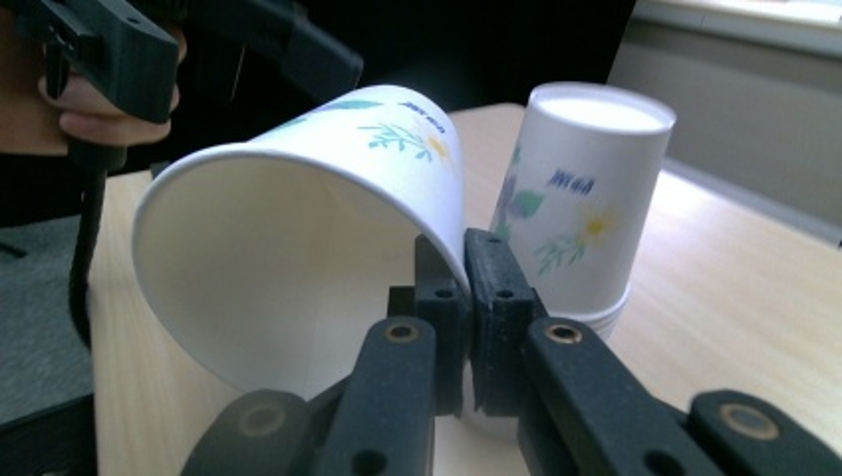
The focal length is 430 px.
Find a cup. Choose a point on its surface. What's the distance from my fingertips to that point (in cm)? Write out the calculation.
Where the fingertips would meet: pixel (454, 262), depth ≈ 11.2 cm
Cup: pixel (594, 133), depth ≈ 14.6 cm
Forward = object depth − fingertip depth = 14.6 − 11.2 = 3.4 cm
Right of the fingertips ≈ 5.0 cm
Down from the fingertips ≈ -4.2 cm
Straight-line distance = √(forward² + right² + down²) = √(3.4² + 5.0² + (-4.2)²) = 7.4 cm
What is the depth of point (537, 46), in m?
1.097
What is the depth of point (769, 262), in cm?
39.2
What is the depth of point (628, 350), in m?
0.299
